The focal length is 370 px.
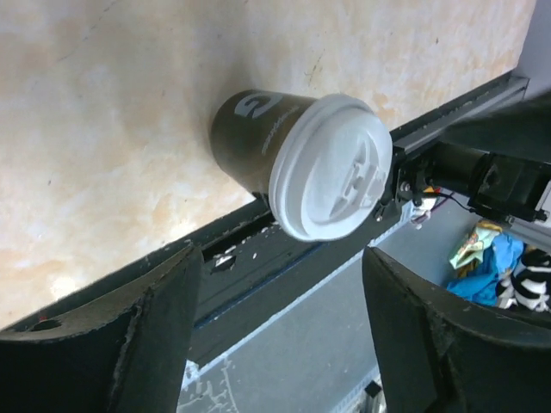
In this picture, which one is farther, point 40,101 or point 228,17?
point 228,17

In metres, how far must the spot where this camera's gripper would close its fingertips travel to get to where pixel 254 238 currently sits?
0.192

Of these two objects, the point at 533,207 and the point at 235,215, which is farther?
the point at 533,207

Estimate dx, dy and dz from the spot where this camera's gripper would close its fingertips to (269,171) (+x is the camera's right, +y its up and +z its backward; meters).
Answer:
(-0.005, 0.038, -0.049)

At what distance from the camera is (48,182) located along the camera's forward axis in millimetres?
207

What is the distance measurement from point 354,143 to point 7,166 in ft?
0.599

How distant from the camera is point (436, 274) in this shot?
745 millimetres

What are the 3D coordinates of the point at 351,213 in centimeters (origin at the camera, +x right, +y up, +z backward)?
(4.7, -0.4, -22.9)

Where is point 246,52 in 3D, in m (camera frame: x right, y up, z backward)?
(-0.020, 0.107, -0.257)

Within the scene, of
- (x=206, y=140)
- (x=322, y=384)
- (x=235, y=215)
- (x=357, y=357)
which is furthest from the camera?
(x=357, y=357)

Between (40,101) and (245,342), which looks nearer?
(40,101)

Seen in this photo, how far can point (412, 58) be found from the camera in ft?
1.296

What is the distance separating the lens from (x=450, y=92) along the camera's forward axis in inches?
19.12

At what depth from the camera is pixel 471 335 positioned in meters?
0.063

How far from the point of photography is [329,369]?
1.868 feet

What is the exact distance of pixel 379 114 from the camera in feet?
1.296

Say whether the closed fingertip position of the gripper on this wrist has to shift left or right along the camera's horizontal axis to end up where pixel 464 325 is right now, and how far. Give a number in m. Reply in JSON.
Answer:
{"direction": "right", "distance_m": 0.034}

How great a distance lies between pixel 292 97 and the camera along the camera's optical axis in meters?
0.220

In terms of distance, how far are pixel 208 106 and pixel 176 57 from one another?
0.039 metres

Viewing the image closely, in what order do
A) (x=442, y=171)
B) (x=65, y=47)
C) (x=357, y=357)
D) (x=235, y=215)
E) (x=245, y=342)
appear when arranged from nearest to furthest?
(x=65, y=47) → (x=235, y=215) → (x=245, y=342) → (x=442, y=171) → (x=357, y=357)

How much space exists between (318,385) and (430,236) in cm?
30.8

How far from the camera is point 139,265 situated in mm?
271

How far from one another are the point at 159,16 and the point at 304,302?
0.331 meters

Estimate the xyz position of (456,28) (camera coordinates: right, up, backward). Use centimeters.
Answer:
(21.3, 20.9, -42.9)

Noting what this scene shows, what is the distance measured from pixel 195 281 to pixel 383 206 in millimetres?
372

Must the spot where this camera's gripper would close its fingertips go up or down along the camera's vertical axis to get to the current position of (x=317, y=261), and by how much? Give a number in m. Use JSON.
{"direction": "down", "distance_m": 0.043}

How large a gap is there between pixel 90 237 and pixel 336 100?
172 millimetres
